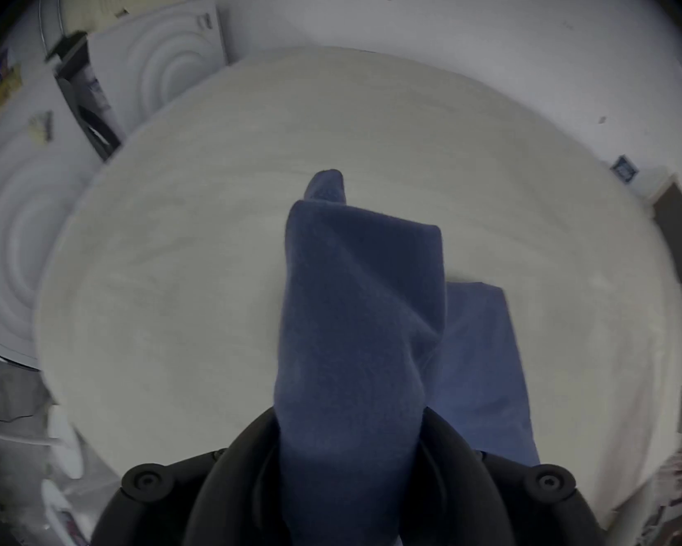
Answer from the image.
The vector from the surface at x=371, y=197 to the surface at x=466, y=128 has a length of 275 mm.
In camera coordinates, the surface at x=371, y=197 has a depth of 233 mm.
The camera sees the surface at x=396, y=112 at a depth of 323 mm.
